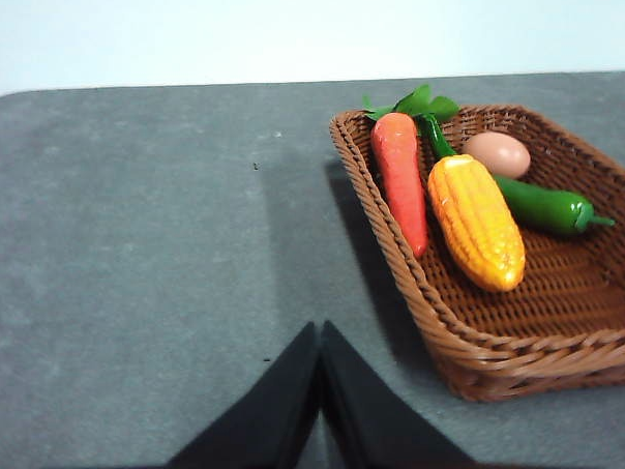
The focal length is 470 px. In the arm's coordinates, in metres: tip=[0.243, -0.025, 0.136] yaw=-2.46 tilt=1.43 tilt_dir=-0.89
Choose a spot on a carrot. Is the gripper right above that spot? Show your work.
Carrot: at (400, 173)
Going straight down, the gripper lands: below the image
Offset right in the image ≈ 0.062 m
Offset up in the image ≈ 0.246 m
Image right, in the arm's axes = (cos(yaw), sin(yaw)) = (cos(-2.46), sin(-2.46)) = (-0.777, -0.630)
Image up, in the arm's axes = (-sin(yaw), cos(yaw)) = (0.630, -0.777)
Move = offset right · image right + offset up · image up = 0.062 · (-0.777, -0.630) + 0.246 · (0.630, -0.777) = (0.107, -0.230) m
New position = tip + move = (0.243, -0.025) + (0.107, -0.230) = (0.350, -0.255) m
Distance to move = √(0.107² + (-0.230)²) = 0.254 m
Lined up (within 0.02 m)? 0.254 ≥ 0.02, so no
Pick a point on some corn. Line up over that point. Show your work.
Corn: at (476, 222)
Going straight down, the gripper lands: below the image
Offset right in the image ≈ 0.098 m
Offset up in the image ≈ 0.168 m
Image right, in the arm's axes = (cos(yaw), sin(yaw)) = (cos(-2.46), sin(-2.46)) = (-0.777, -0.630)
Image up, in the arm's axes = (-sin(yaw), cos(yaw)) = (0.630, -0.777)
Move = offset right · image right + offset up · image up = 0.098 · (-0.777, -0.630) + 0.168 · (0.630, -0.777) = (0.030, -0.192) m
New position = tip + move = (0.243, -0.025) + (0.030, -0.192) = (0.273, -0.217) m
Distance to move = √(0.030² + (-0.192)²) = 0.194 m
Lined up before the move (within 0.02 m)? 0.194 ≥ 0.02, so no
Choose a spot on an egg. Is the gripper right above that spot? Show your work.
Egg: at (497, 154)
Going straight down, the gripper lands: below the image
Offset right in the image ≈ 0.151 m
Offset up in the image ≈ 0.291 m
Image right, in the arm's axes = (cos(yaw), sin(yaw)) = (cos(-2.46), sin(-2.46)) = (-0.777, -0.630)
Image up, in the arm's axes = (-sin(yaw), cos(yaw)) = (0.630, -0.777)
Move = offset right · image right + offset up · image up = 0.151 · (-0.777, -0.630) + 0.291 · (0.630, -0.777) = (0.066, -0.321) m
New position = tip + move = (0.243, -0.025) + (0.066, -0.321) = (0.309, -0.346) m
Distance to move = √(0.066² + (-0.321)²) = 0.328 m
Lined up (within 0.02 m)? 0.328 ≥ 0.02, so no
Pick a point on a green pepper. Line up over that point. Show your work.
Green pepper: at (540, 204)
Going straight down, the gripper lands: below the image
Offset right in the image ≈ 0.161 m
Offset up in the image ≈ 0.217 m
Image right, in the arm's axes = (cos(yaw), sin(yaw)) = (cos(-2.46), sin(-2.46)) = (-0.777, -0.630)
Image up, in the arm's axes = (-sin(yaw), cos(yaw)) = (0.630, -0.777)
Move = offset right · image right + offset up · image up = 0.161 · (-0.777, -0.630) + 0.217 · (0.630, -0.777) = (0.012, -0.270) m
New position = tip + move = (0.243, -0.025) + (0.012, -0.270) = (0.255, -0.295) m
Distance to move = √(0.012² + (-0.270)²) = 0.270 m
Lined up before the move (within 0.02 m)? 0.270 ≥ 0.02, so no
